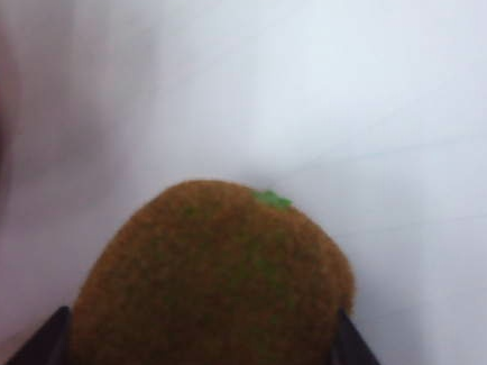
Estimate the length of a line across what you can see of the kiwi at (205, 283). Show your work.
Real size ≈ 5.0 cm
Opposite edges: (84, 283), (352, 283)
Size in the image = 352 - 84 = 268 px
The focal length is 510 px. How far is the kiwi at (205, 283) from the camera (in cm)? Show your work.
Distance from the camera = focal length × real size / size in the image = 510 × 5.0 / 268 = 9.5 cm
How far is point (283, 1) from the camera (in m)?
0.143
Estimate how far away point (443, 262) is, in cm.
12.7
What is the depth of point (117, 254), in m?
0.095
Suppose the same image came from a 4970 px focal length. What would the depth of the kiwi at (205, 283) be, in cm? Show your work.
Distance from the camera = focal length × real size / size in the image = 4970 × 5.0 / 268 = 92.7 cm
